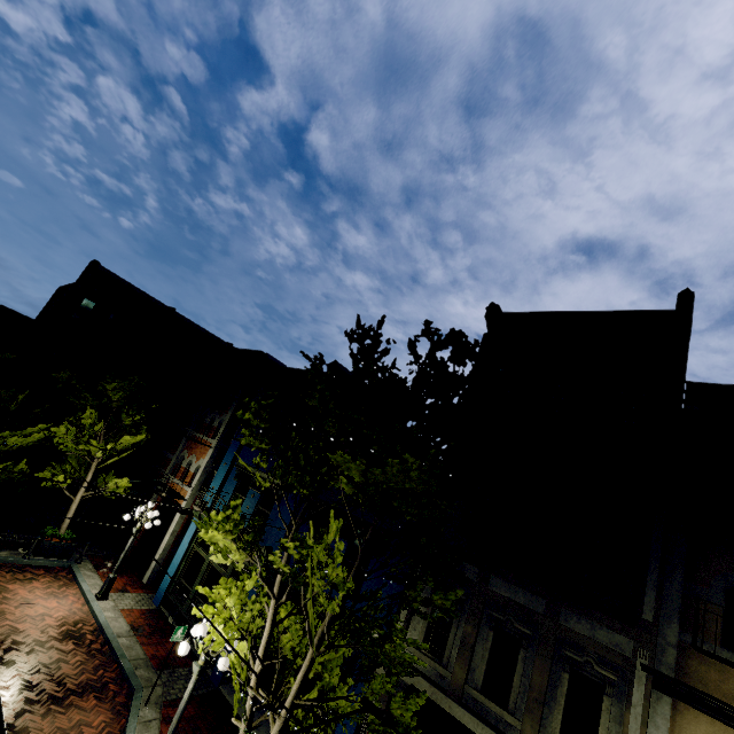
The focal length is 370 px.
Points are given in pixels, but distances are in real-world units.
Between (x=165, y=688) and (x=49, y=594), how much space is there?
6172 mm

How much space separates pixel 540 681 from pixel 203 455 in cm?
1656

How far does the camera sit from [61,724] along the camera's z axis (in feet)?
28.2

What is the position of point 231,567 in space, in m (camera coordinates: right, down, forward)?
(-5.15, 7.59, 13.91)

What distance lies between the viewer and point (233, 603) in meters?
7.05

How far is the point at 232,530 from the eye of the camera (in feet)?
24.2

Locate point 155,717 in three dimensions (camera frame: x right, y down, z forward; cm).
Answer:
(-557, 922, 966)

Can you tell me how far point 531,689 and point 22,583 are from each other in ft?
55.4

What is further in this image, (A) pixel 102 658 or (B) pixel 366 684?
(A) pixel 102 658

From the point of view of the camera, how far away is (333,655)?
819 centimetres

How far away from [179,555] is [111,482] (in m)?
4.70

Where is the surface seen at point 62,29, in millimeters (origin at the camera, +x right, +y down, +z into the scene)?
(-66064, -73280, 79625)

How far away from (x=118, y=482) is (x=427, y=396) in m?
16.2

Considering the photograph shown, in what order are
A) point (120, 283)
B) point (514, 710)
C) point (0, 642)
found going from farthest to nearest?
point (120, 283) → point (0, 642) → point (514, 710)

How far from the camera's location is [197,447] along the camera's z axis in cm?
1953

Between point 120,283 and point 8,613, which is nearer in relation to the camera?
point 8,613

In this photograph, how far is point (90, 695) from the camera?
9703 mm

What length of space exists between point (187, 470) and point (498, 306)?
56.7 feet

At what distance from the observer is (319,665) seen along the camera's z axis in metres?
8.09

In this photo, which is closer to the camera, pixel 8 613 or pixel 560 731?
pixel 560 731

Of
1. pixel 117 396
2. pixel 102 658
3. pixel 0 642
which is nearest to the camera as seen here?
pixel 0 642

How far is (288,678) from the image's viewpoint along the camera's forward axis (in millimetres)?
8086

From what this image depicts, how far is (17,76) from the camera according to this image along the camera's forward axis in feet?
260
